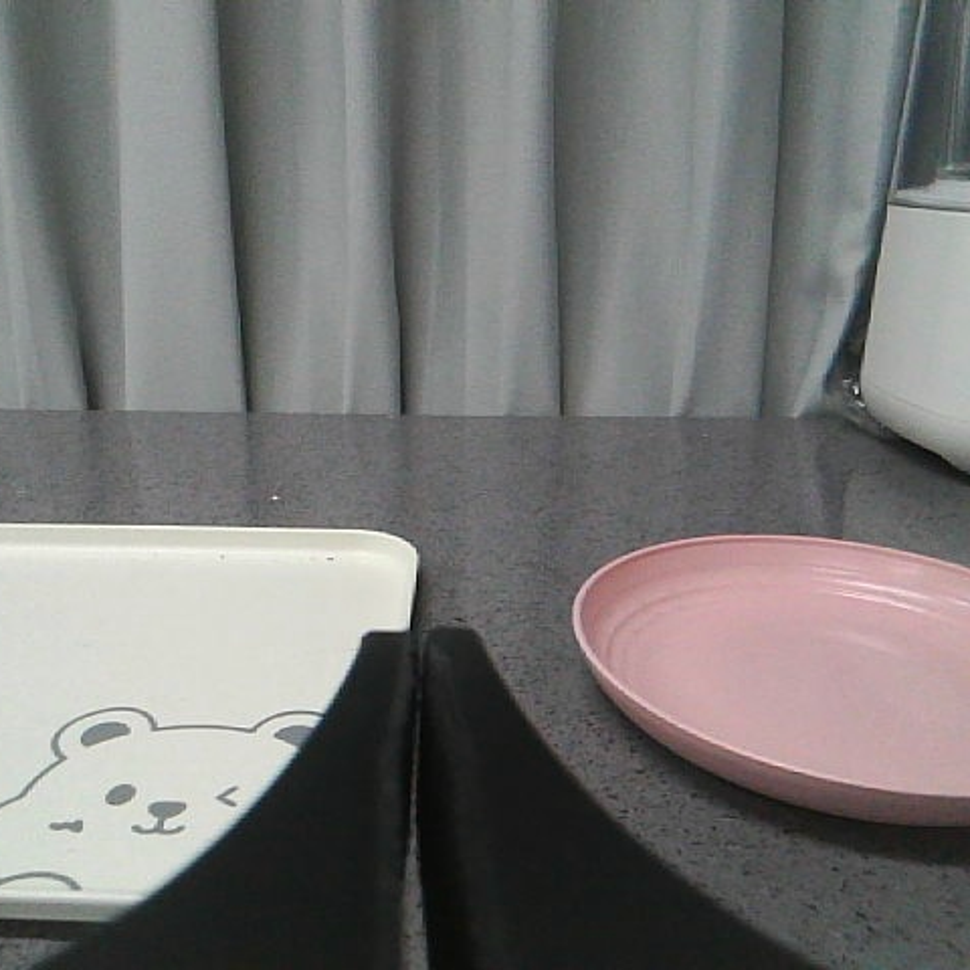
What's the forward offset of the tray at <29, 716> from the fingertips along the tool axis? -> 8.3 in
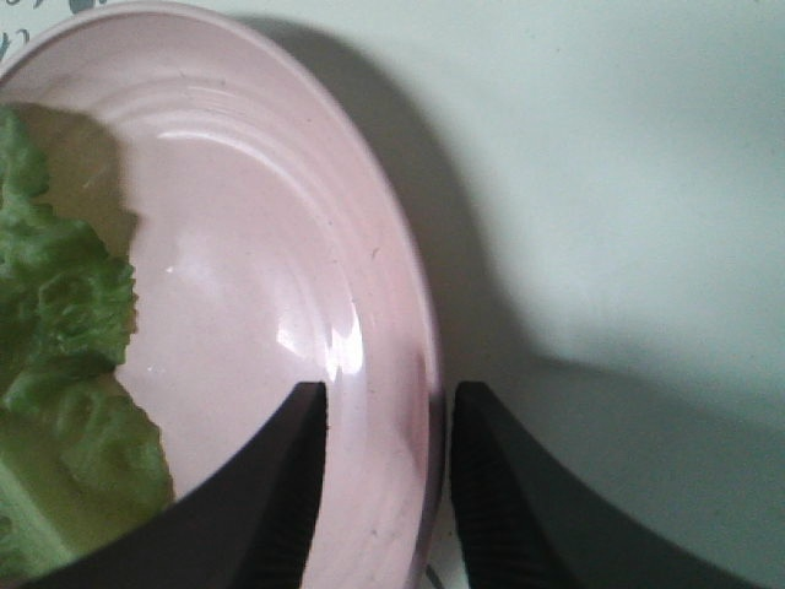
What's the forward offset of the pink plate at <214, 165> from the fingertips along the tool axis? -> 3.3 in
